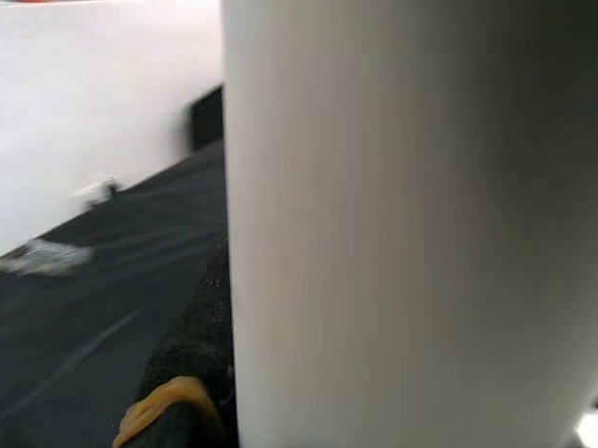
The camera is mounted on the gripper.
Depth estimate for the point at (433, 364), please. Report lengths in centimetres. 5.8 cm
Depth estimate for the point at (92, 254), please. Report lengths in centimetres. 30.6 cm
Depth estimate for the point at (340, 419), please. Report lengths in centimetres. 6.4 cm
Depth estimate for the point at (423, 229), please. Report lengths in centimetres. 4.9 cm
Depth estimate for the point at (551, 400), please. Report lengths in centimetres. 6.4 cm
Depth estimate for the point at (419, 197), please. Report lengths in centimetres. 4.8 cm
